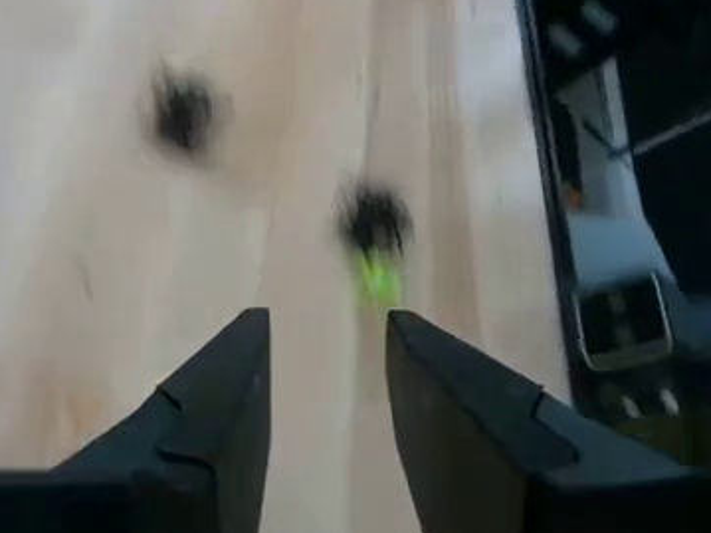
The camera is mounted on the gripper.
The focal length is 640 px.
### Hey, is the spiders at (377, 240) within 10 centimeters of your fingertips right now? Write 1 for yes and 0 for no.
0

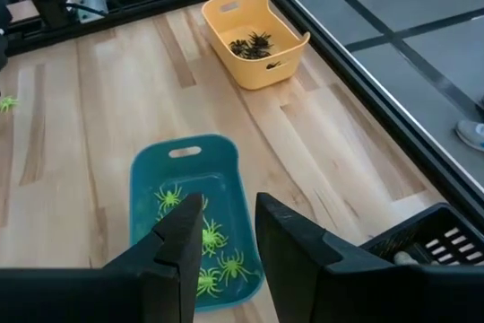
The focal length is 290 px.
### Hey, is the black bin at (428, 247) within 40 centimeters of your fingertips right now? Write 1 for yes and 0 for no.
1

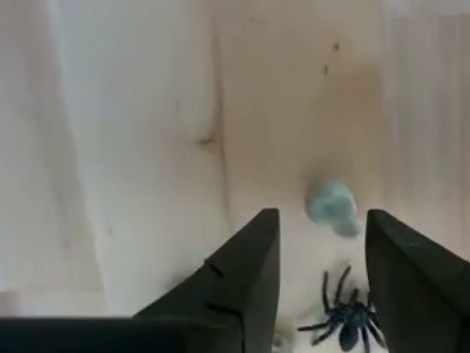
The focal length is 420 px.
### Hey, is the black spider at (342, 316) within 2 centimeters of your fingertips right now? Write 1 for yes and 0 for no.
0

